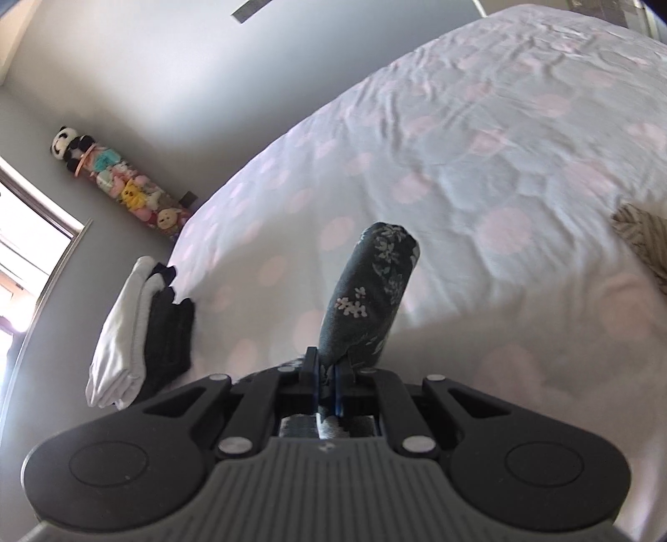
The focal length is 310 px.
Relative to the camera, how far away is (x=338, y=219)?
55.5 centimetres

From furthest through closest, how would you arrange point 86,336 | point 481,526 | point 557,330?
point 86,336
point 557,330
point 481,526

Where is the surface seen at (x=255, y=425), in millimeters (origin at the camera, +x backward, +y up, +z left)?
(-64, -33, 17)

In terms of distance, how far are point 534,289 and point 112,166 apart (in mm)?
2241

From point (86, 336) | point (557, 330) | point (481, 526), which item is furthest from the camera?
point (86, 336)

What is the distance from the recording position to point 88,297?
1396 mm

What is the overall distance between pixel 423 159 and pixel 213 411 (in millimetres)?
526

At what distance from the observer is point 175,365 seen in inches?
23.73

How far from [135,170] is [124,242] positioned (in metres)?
0.50

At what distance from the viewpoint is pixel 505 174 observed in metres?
0.37

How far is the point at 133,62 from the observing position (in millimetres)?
1245

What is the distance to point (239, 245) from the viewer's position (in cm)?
75.6

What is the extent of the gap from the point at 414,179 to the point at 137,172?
2.01 meters

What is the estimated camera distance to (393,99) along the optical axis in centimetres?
68.9

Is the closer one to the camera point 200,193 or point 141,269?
point 141,269

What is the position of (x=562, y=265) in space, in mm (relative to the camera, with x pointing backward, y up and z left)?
(-268, 15, -254)

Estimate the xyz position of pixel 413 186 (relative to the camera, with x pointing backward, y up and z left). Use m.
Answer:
(-0.478, 0.151, -0.136)

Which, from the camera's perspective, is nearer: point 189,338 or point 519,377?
point 519,377

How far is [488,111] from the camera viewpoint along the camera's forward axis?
45.5 centimetres

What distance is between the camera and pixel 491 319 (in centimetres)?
29.9

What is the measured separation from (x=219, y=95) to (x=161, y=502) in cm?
197.4

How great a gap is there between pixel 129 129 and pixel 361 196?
191.1 centimetres
